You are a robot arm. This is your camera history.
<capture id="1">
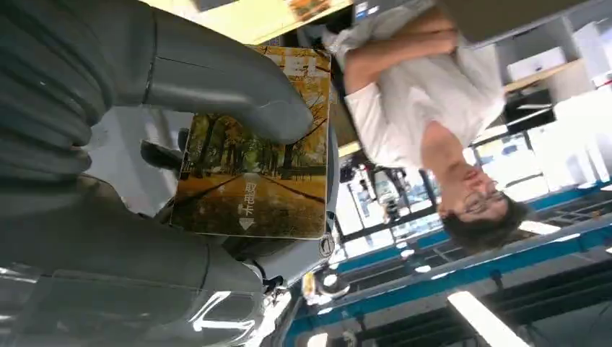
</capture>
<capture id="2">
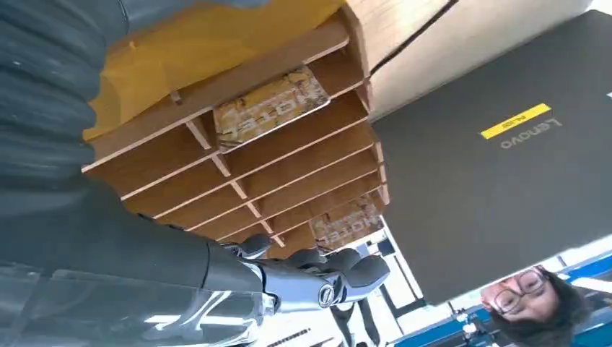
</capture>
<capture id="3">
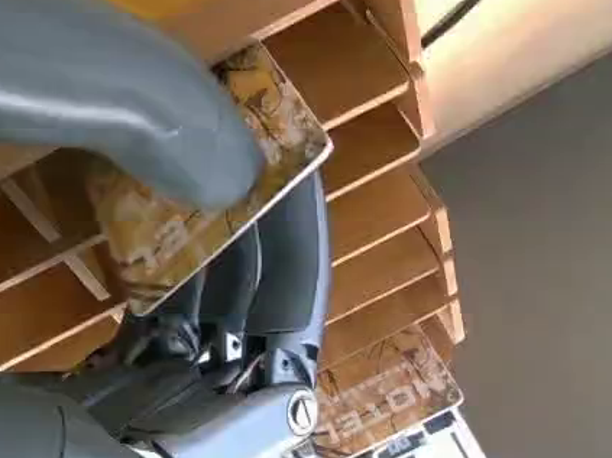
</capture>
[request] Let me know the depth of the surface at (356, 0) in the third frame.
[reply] 17cm
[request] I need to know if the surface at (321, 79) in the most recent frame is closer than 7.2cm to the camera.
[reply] no
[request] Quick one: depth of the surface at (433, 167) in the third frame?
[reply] 39cm
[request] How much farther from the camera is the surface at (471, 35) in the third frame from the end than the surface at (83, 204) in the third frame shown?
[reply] 5cm
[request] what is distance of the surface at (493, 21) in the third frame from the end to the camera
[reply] 21cm
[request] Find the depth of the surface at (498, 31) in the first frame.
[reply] 21cm
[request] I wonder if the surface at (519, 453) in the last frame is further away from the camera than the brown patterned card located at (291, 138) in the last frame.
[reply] yes
